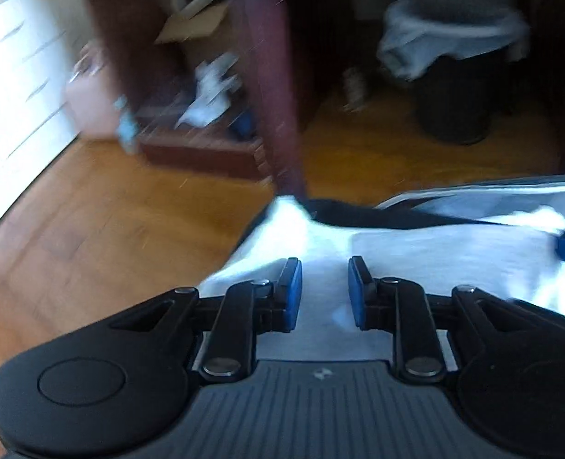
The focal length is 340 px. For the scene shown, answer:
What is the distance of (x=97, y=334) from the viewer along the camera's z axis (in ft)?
0.244

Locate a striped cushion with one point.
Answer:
[523,189]

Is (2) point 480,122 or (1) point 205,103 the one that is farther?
(1) point 205,103

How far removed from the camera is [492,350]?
0.062m

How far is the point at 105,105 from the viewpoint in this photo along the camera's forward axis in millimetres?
843

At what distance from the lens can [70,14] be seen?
0.830 m

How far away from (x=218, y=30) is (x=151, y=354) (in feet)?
2.454

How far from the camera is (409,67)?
0.530m

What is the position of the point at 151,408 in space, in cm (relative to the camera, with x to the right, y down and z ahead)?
(-2.5, 3.3, 5.5)

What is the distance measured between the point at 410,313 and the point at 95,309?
58.3 cm

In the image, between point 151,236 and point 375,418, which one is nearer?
point 375,418

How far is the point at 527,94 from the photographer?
2.194 ft

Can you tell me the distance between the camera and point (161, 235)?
614 millimetres

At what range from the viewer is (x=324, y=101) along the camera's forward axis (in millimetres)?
816

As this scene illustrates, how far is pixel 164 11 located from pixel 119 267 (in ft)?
1.983

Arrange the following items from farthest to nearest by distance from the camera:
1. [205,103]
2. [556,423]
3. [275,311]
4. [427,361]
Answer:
[205,103] > [275,311] > [427,361] > [556,423]

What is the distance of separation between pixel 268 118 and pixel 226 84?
0.349m

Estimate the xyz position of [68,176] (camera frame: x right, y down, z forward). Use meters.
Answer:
(-0.625, -0.139, 0.854)
